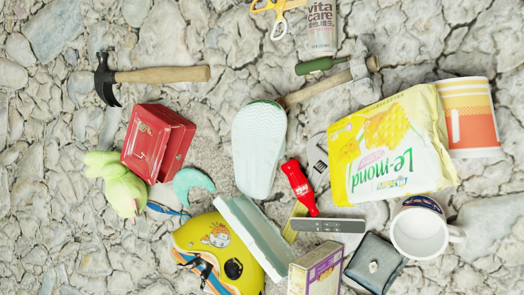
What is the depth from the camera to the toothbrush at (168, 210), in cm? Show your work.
Edges: (146, 203), (189, 219)
Physical span across the line of sight ≈ 11.1 cm
Span in pixels = √((189 - 146)² + (219 - 203)²) = 46 px
Focal length ≈ 380 px
Distance = focal length × physical span / span in pixels = 380 × 11.1 / 46 = 91.7 cm
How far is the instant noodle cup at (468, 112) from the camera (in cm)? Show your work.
Edges: (459, 77), (476, 157)
Physical span across the line of sight ≈ 13.2 cm
Span in pixels = √((476 - 459)² + (157 - 77)²) = 82 px
Distance = focal length × physical span / span in pixels = 380 × 13.2 / 82 = 61.2 cm
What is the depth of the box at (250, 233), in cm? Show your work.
Edges: (217, 195), (282, 280)
Physical span across the line of sight ≈ 21.1 cm
Span in pixels = √((282 - 217)² + (280 - 195)²) = 107 px
Distance = focal length × physical span / span in pixels = 380 × 21.1 / 107 = 74.9 cm
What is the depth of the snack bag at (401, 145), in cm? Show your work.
Edges: (328, 157), (447, 132)
Physical span across the line of sight ≈ 20.2 cm
Span in pixels = √((447 - 328)² + (157 - 132)²) = 122 px
Distance = focal length × physical span / span in pixels = 380 × 20.2 / 122 = 62.9 cm
